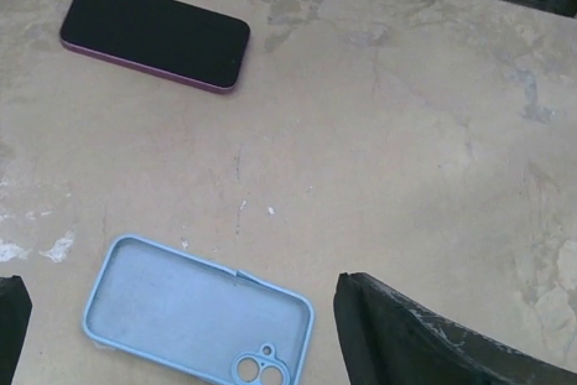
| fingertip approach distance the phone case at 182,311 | 10.8 centimeters |
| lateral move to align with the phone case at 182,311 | left: 1.2 centimeters |
